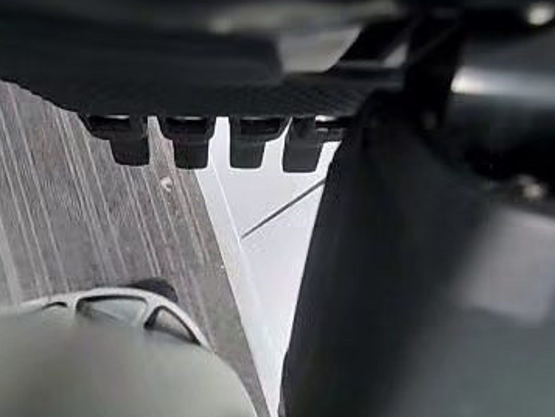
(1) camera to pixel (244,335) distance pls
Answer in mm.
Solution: 656 millimeters.
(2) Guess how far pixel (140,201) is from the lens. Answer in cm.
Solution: 63.0 centimeters.
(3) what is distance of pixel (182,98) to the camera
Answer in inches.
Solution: 2.9 inches.
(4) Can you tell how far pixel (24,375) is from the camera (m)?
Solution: 0.086 meters.
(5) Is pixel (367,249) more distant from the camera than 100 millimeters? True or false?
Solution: False.
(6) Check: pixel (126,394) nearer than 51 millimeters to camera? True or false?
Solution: False.
